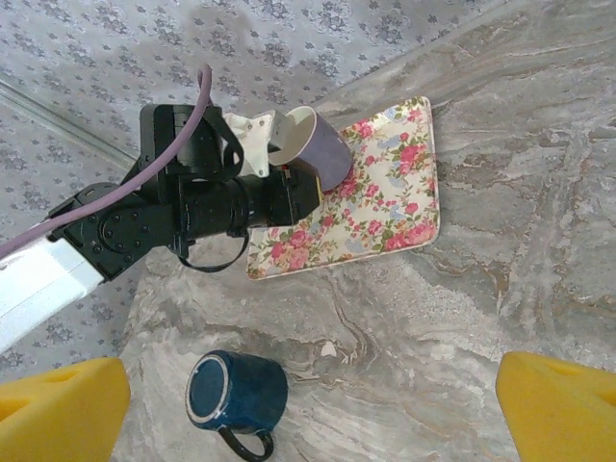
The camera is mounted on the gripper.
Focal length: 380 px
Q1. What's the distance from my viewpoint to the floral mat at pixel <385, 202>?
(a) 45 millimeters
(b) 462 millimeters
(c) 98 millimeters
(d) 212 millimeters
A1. (b)

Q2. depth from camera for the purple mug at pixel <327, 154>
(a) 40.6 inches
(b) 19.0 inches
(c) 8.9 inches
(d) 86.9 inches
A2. (b)

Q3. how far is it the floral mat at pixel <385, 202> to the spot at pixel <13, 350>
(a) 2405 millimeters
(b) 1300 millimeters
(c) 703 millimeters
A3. (c)

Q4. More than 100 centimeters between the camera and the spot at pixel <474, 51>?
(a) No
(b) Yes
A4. (a)

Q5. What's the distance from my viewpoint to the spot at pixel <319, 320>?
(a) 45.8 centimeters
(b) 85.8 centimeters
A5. (a)

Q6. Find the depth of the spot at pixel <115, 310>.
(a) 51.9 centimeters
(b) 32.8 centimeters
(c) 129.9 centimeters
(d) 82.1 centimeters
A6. (d)

